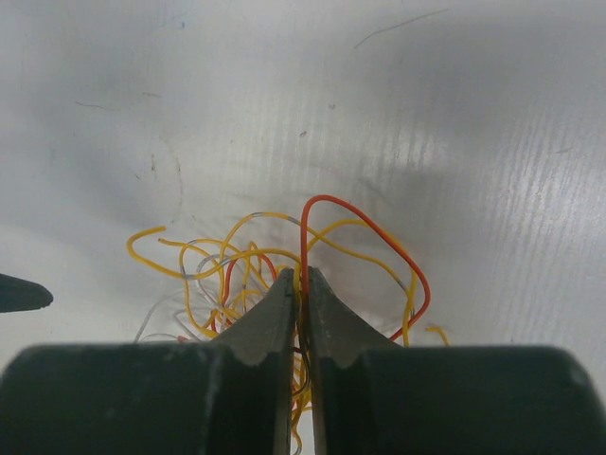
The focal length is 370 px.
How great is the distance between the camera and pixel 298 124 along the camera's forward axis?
0.157 m

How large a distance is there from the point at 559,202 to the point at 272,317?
4.24 inches

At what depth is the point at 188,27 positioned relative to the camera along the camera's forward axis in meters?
0.167

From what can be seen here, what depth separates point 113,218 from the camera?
0.210 meters

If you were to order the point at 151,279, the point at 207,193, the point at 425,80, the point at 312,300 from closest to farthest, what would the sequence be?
the point at 312,300
the point at 425,80
the point at 207,193
the point at 151,279

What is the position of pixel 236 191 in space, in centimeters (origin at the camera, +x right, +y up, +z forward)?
(-3.2, 1.9, 17.5)

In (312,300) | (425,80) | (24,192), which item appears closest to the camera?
(312,300)

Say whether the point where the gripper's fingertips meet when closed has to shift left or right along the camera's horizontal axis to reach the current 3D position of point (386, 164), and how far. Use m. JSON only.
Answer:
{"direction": "right", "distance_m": 0.034}

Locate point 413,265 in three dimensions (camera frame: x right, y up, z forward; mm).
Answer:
(45, -14, 152)

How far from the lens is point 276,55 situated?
15.4cm

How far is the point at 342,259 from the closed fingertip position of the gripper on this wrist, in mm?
23

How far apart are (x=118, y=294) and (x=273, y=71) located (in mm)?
158

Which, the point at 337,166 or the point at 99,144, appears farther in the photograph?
the point at 99,144

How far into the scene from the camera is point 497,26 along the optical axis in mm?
124

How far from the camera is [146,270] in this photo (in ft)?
0.684

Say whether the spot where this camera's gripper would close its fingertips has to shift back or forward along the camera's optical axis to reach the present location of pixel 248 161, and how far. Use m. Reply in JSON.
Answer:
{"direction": "forward", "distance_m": 0.020}

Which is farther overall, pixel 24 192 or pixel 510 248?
pixel 24 192

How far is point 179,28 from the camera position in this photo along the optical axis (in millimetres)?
169

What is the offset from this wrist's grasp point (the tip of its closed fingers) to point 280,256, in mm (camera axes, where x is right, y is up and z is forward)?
(-10, 6, 24)

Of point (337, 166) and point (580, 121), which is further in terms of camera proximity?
point (337, 166)

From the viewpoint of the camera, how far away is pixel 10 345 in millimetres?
279

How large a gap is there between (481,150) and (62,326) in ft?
0.900

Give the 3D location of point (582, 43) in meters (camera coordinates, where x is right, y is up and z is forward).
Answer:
(0.089, 0.060, 0.117)

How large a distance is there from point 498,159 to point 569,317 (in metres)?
0.063

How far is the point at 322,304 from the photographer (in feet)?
0.340

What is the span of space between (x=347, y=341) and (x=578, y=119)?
111 mm

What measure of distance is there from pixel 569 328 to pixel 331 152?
0.368ft
